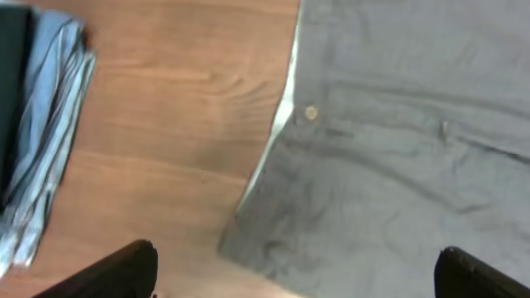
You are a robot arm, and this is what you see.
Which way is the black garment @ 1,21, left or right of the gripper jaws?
left
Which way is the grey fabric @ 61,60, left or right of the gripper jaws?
left
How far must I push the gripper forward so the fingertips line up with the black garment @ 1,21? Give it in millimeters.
261mm
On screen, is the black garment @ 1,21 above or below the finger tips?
above
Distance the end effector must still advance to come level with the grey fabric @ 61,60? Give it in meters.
0.293m
